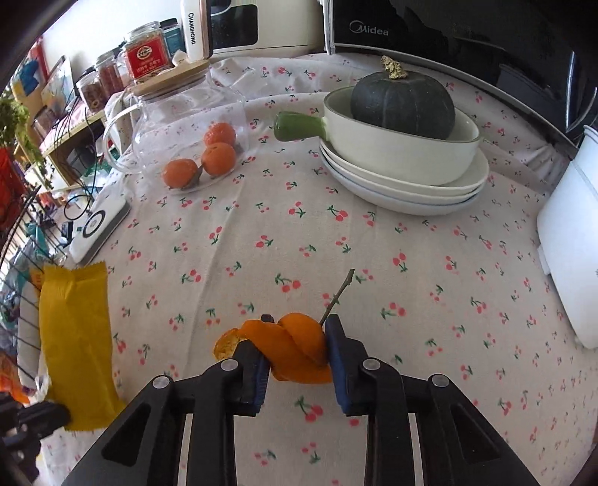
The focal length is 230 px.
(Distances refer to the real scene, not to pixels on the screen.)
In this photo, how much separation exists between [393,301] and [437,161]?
0.106 meters

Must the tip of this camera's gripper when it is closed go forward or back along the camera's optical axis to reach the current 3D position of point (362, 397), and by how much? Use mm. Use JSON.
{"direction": "back", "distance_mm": 64}

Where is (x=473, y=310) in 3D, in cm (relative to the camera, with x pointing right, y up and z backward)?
(13.0, -3.5, -13.5)

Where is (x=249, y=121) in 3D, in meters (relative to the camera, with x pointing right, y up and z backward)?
(-0.066, 0.183, -0.252)

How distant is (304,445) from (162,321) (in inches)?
5.09

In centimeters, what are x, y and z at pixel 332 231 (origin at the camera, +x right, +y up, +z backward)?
(2.5, 2.5, -18.0)

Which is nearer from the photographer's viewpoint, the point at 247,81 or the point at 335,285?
the point at 335,285

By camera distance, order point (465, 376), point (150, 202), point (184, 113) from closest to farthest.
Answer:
point (465, 376)
point (184, 113)
point (150, 202)

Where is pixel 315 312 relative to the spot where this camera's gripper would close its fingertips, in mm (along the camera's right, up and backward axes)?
(8, 4, -19)

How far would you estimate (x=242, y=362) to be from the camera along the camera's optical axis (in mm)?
83

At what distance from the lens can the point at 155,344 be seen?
0.136 meters

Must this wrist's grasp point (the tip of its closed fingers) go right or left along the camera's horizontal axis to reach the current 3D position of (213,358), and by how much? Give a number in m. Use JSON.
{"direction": "left", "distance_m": 0.058}

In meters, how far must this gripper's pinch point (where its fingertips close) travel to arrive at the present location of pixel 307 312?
0.019

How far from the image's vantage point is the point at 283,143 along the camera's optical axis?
243mm

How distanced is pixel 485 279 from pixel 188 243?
0.255 metres

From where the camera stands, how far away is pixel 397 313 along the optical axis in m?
0.145

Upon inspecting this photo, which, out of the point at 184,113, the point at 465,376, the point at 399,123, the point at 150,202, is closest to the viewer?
the point at 465,376

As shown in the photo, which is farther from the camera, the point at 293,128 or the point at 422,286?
the point at 293,128

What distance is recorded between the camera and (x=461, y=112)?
152mm

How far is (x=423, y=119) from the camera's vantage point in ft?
0.435

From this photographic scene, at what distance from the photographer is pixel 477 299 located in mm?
139

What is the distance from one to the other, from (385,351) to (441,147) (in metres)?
0.143

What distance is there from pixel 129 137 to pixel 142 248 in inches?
13.39

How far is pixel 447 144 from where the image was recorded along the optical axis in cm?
11.9

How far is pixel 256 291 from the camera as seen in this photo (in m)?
0.157

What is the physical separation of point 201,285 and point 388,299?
13.5 centimetres

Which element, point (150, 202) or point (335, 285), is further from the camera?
point (150, 202)
